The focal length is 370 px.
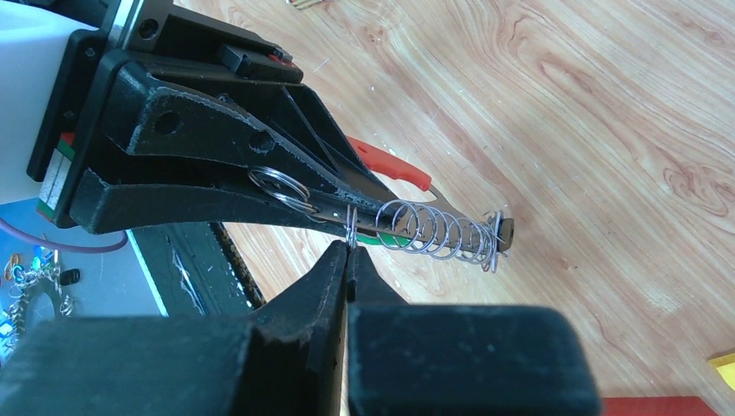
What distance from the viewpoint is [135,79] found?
95mm

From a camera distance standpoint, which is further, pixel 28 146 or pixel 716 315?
pixel 716 315

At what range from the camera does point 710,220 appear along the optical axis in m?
0.26

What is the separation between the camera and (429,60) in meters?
0.35

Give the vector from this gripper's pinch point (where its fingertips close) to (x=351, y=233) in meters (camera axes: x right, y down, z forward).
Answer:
(0.001, -0.006, 0.006)

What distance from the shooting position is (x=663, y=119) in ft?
0.90

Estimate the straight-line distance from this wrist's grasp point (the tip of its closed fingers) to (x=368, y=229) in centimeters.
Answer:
1.8

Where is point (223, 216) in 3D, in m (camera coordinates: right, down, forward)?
(-0.053, 0.004, 0.140)

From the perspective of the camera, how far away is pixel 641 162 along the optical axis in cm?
27.6

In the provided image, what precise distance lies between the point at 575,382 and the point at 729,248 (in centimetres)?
32.2

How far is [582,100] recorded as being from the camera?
11.64 inches

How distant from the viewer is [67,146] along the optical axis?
0.348 ft

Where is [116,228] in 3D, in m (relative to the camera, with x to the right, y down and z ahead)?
(-0.077, 0.007, 0.115)

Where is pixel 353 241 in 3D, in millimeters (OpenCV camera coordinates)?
(-4, 14, 149)

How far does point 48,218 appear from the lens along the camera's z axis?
115 millimetres

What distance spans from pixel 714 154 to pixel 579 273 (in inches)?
4.80

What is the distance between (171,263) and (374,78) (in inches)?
13.37

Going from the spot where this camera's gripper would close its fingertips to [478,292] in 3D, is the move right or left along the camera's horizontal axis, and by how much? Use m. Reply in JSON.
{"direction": "right", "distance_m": 0.104}

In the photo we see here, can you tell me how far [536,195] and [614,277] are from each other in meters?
0.08

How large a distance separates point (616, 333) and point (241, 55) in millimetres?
310

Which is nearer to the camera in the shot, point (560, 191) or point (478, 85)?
point (560, 191)

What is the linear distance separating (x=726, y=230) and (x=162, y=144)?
0.34 metres

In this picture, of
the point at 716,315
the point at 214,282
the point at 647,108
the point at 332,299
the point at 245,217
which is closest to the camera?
the point at 332,299

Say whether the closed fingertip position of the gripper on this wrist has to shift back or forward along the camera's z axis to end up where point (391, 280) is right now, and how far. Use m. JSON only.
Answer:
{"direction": "forward", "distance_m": 0.202}

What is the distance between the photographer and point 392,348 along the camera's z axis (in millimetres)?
32

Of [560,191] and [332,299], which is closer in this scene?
[332,299]

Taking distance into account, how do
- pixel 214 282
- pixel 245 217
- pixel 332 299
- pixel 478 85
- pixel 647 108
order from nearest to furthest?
pixel 332 299
pixel 245 217
pixel 647 108
pixel 478 85
pixel 214 282
